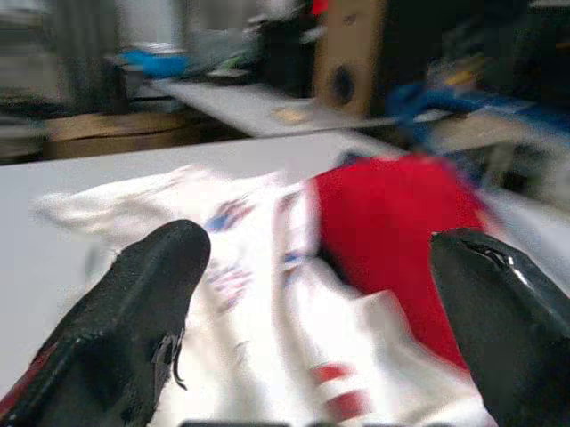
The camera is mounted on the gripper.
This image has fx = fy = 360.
In this image, the depth of the spot at pixel (252, 223) is roughly 356 millimetres.
Between the spot at pixel (513, 257) and the spot at pixel (337, 263), the nearer to the camera turns out to be the spot at pixel (513, 257).
Straight-line distance, the spot at pixel (225, 377) to the spot at pixel (237, 387): 10 millimetres.
Between the spot at pixel (237, 387) and the spot at pixel (145, 386), the one that lies farther from the camera is the spot at pixel (237, 387).
In camera coordinates, the spot at pixel (225, 377) has a depth of 230 millimetres.
The spot at pixel (250, 342) has a depth from the camera of 246 millimetres.
